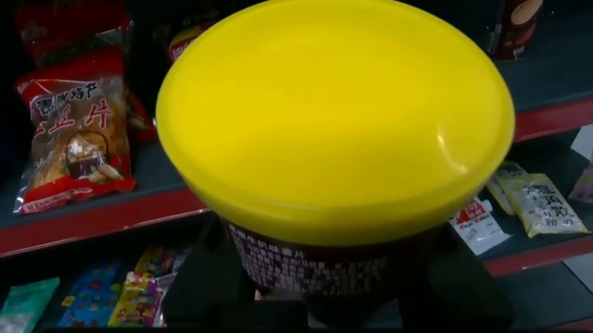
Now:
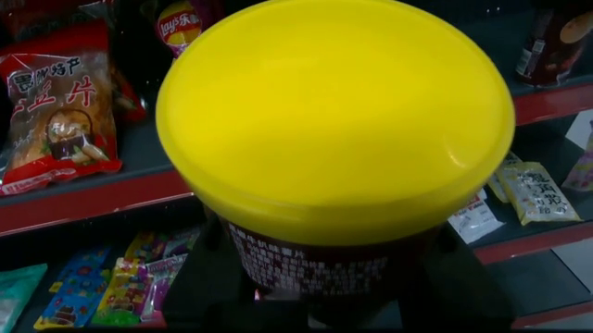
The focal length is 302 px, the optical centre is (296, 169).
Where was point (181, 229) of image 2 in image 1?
[189, 244]
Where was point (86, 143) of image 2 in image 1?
[102, 163]
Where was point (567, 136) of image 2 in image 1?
[572, 147]
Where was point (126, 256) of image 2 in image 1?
[136, 270]
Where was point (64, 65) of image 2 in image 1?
[82, 89]
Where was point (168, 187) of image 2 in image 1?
[179, 204]
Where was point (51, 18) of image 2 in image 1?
[71, 45]
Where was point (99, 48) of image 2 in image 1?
[115, 72]
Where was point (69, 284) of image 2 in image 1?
[81, 298]
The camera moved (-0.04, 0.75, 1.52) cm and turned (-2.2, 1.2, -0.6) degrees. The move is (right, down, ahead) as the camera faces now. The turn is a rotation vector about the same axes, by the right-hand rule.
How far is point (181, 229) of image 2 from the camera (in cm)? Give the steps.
In image 1: (189, 244)
Lens distortion: small
Corrected for the turn = (189, 244) rotated by (2.2, -1.2, 0.6) degrees = (182, 231)
Shift in y = 231 - 229 = 2 px, too small to triangulate
Estimated depth ≈ 84.4 cm
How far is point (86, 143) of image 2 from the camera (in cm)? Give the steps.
In image 1: (102, 163)
Lens distortion: small
Corrected for the turn = (102, 163) rotated by (2.2, -1.2, 0.6) degrees = (93, 149)
Shift in x = 93 - 86 = 7 px, too small to triangulate
Estimated depth ≈ 39.7 cm
